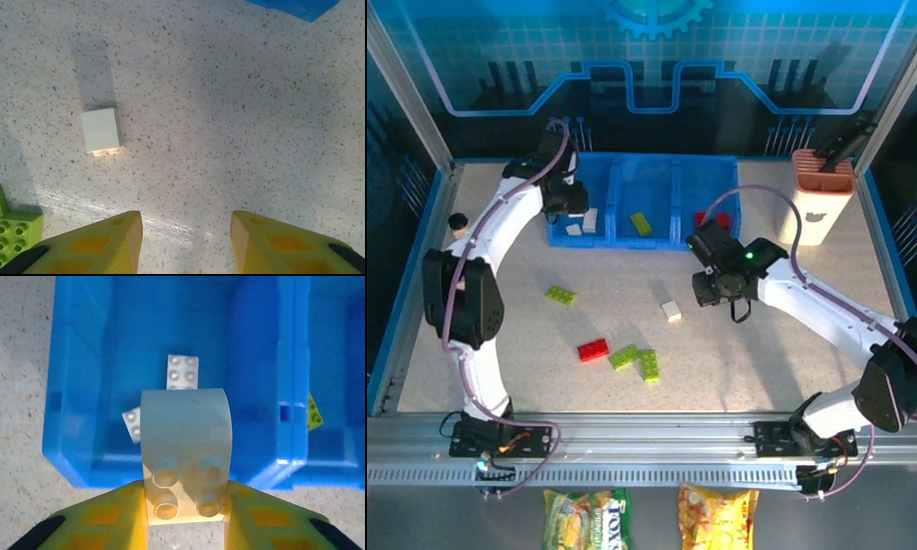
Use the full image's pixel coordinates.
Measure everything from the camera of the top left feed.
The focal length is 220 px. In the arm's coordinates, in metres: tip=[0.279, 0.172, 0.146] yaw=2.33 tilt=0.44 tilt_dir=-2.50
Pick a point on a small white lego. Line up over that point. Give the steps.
Small white lego: pixel (101, 131)
Going straight down, the gripper lands at: (178, 170)
Gap right in the image ~ -0.072 m
Gap up in the image ~ 0.041 m
Image right, in the arm's axes = (cos(yaw), sin(yaw)) = (cos(2.33), sin(2.33)) = (-0.688, 0.725)
Image up, in the arm's axes = (-sin(yaw), cos(yaw)) = (-0.725, -0.688)
Move = gap right * image right + gap up * image up = -0.072 * (-0.688, 0.725) + 0.041 * (-0.725, -0.688) = (0.020, -0.080) m
New position = tip + move = (0.279, 0.172) + (0.020, -0.080) = (0.299, 0.092) m
Distance to move = sqrt(0.020**2 + (-0.080)**2) = 0.082 m
Already lined up (within 0.02 m)? 0.082 >= 0.02, so no
